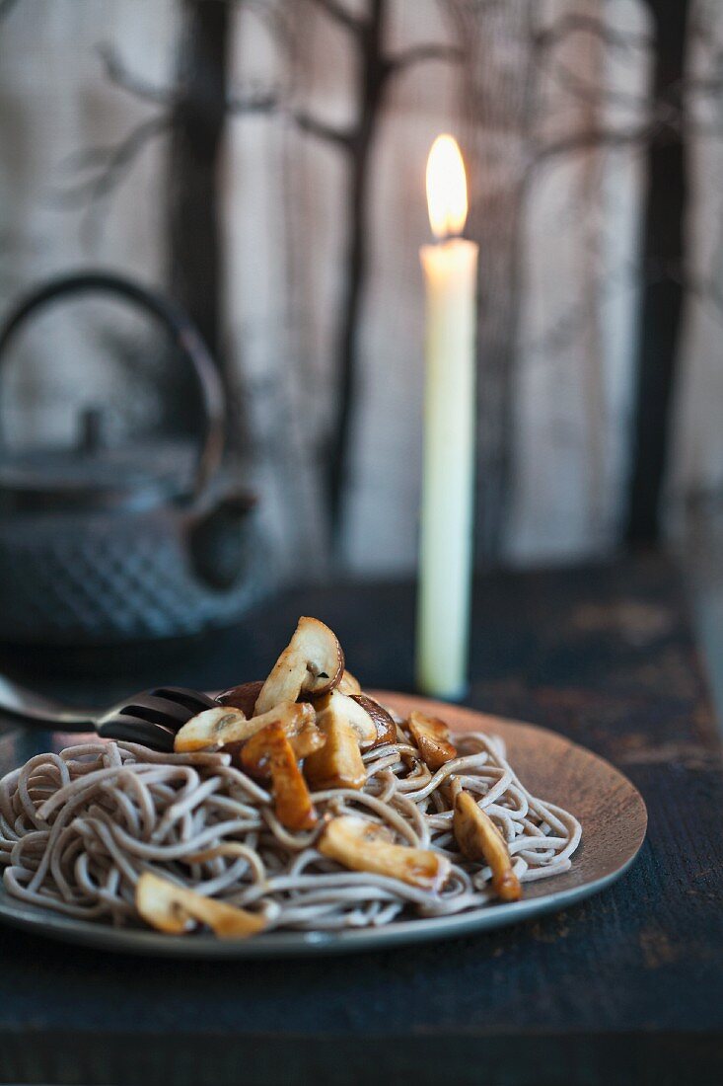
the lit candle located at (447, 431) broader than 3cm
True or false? false
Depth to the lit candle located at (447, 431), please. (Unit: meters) 0.771m
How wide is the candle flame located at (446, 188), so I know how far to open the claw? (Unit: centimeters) 1.6cm
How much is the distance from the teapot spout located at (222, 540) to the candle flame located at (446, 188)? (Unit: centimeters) 17.1cm
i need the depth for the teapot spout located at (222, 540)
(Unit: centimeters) 78.2cm
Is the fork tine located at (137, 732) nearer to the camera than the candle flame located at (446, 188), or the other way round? the fork tine
